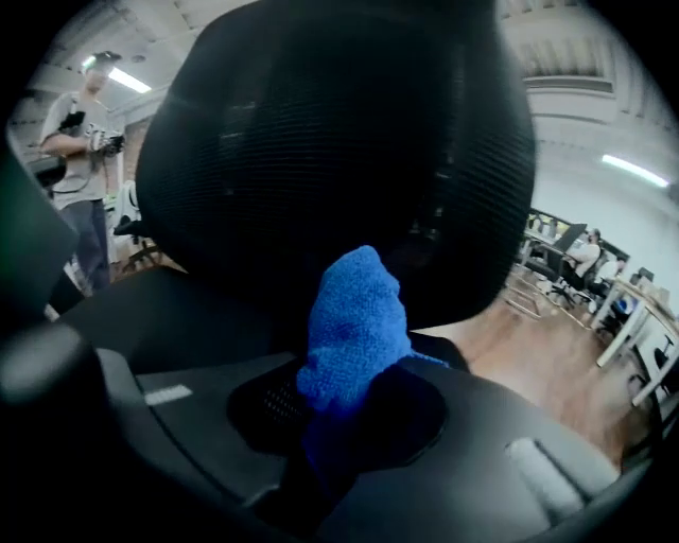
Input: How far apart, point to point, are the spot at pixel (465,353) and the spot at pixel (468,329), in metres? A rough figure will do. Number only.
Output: 0.24
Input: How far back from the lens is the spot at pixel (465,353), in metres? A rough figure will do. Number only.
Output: 0.71
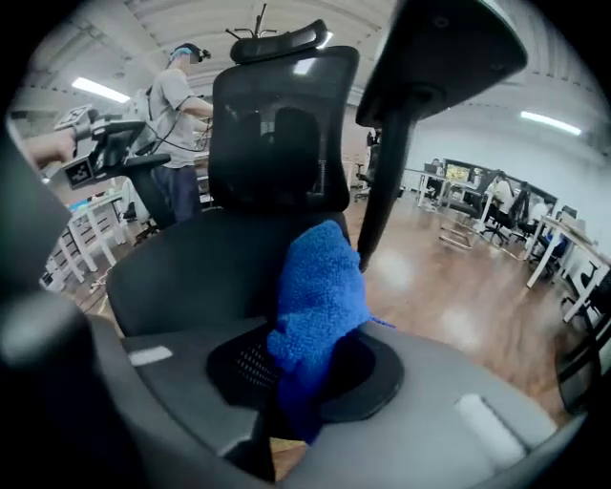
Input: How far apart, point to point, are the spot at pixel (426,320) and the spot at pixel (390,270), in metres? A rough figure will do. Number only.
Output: 0.45
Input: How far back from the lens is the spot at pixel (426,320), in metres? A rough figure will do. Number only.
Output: 0.62
